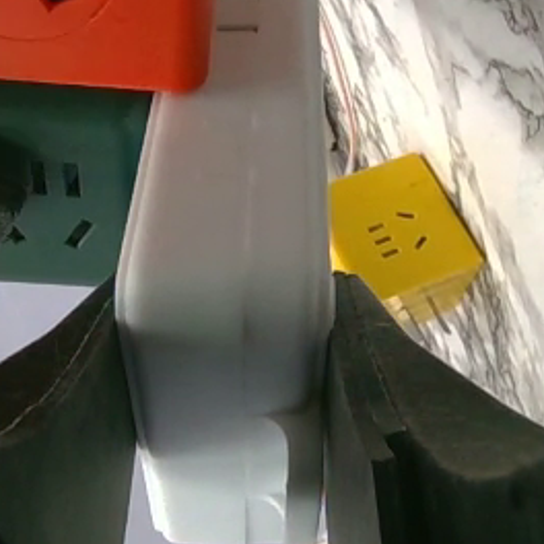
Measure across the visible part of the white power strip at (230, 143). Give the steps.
Real size: about 2.9 cm
Edge pixels: (145, 143), (324, 143)
Size in pixels = 324 - 145 = 179 px
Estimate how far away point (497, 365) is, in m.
0.362
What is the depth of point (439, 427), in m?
0.079
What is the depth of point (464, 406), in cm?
8.5
